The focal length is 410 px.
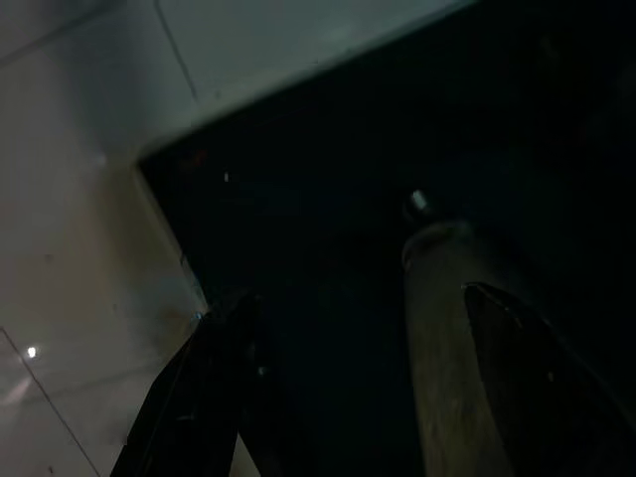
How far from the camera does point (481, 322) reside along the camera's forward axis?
0.101 metres

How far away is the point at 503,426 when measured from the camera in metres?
0.083

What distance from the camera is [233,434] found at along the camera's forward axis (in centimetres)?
8.3
